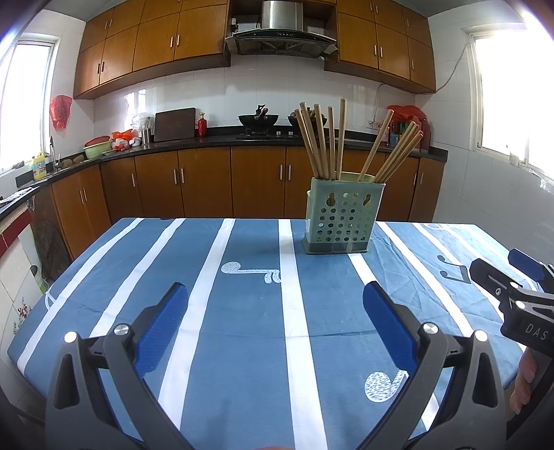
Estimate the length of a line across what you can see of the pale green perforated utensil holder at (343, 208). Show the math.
True size ≈ 15.9 cm
Edge pixels: (340, 253), (347, 172)
Size in the image = √((347 − 340)² + (253 − 172)²) = 81 px
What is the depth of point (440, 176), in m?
1.576
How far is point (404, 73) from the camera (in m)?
1.324
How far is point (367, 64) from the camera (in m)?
1.307
